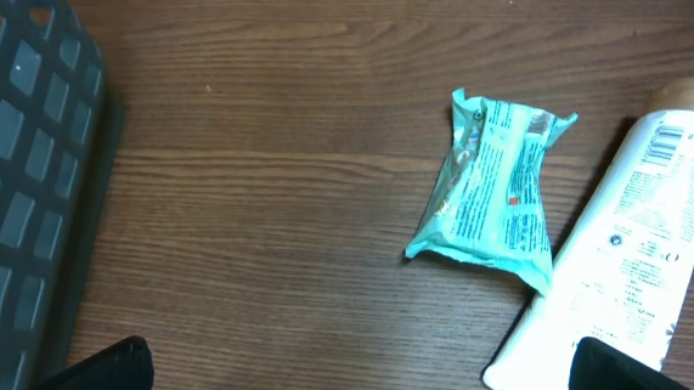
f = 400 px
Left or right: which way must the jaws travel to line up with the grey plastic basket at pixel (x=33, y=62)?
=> Left.
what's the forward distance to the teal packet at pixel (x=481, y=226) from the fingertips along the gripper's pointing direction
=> 12.4 centimeters.
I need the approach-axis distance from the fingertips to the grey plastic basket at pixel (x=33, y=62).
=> 14.0 centimeters.
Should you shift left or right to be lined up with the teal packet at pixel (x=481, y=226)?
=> Right.
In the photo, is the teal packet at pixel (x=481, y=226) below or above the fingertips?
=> Above.
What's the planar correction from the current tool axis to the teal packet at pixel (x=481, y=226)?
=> Right: 7.0 centimeters, then down: 2.7 centimeters.
